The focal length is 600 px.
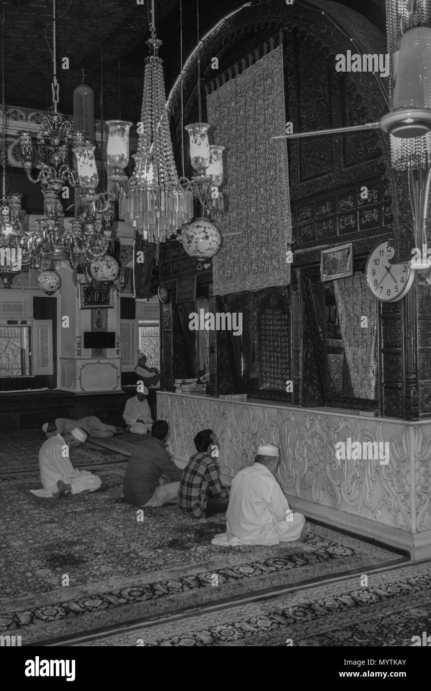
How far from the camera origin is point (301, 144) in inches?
199

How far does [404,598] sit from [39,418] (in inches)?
305

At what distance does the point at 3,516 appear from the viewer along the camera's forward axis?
493 cm

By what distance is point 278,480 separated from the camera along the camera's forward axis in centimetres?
512

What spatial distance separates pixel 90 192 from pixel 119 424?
20.6 ft

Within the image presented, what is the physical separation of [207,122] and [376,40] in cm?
242

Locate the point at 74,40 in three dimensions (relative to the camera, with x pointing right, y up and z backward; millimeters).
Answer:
(-1611, 3498, -6863)

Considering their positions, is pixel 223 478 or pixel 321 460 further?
pixel 223 478

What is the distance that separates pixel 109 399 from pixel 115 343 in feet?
3.37

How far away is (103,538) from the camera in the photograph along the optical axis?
169 inches

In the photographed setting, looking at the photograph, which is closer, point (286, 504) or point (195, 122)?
point (286, 504)

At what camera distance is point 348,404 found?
16.0ft

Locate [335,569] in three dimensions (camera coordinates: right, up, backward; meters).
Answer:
(0.71, -1.33, -3.55)

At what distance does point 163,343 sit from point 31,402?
11.2 feet

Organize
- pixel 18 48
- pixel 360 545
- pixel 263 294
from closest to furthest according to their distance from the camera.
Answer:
pixel 360 545 < pixel 263 294 < pixel 18 48

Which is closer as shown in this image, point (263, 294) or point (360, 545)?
point (360, 545)

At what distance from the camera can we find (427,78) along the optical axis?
6.94 feet

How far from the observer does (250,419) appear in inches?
217

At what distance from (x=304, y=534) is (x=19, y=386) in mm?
7921

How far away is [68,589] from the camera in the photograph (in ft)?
11.0

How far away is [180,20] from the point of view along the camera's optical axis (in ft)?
20.1

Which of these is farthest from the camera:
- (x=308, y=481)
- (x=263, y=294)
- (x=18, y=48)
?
(x=18, y=48)

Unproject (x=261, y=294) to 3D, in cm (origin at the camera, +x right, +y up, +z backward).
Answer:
(45, 51, -589)
